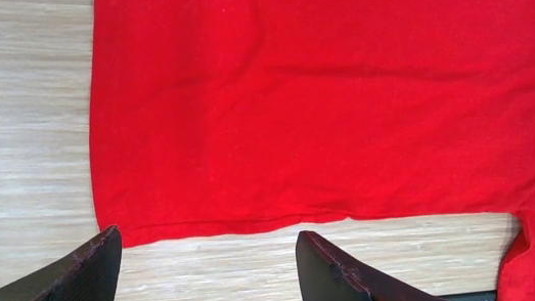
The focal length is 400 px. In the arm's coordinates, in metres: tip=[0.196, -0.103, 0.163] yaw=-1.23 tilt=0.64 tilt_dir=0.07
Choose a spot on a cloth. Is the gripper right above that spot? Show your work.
Cloth: at (284, 81)
Where the gripper would land: (172, 158)
Offset right in the picture ≈ 0.083 m
Offset up in the picture ≈ 0.055 m
Picture right, in the arm's axes = (cos(yaw), sin(yaw)) = (cos(-1.23), sin(-1.23)) = (0.334, -0.942)
Picture up, in the arm's axes = (-sin(yaw), cos(yaw)) = (0.942, 0.334)
Move = offset right · picture right + offset up · picture up = 0.083 · (0.334, -0.942) + 0.055 · (0.942, 0.334) = (0.080, -0.060) m
New position = tip + move = (0.196, -0.103) + (0.080, -0.060) = (0.276, -0.163) m
Distance to move = √(0.080² + (-0.060)²) = 0.100 m
Lined up (within 0.02 m)? 0.100 ≥ 0.02, so no
